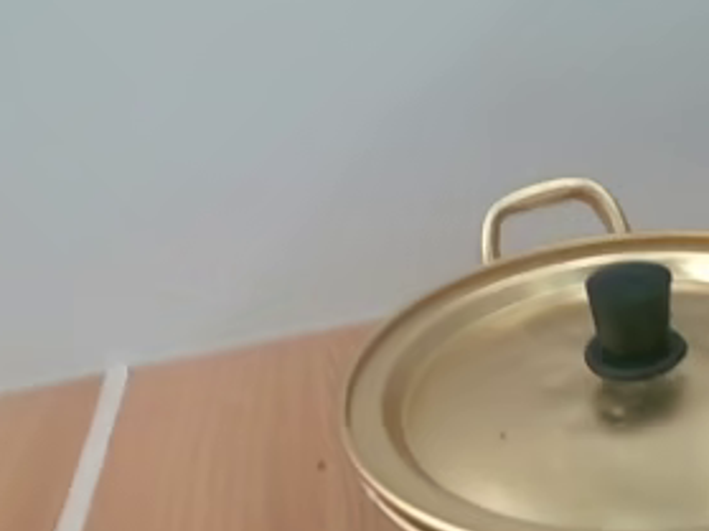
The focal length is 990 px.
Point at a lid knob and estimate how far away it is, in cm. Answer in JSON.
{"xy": [628, 318], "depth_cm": 26.7}
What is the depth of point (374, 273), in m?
0.49
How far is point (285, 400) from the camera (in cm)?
45.4
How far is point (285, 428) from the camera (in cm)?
43.5
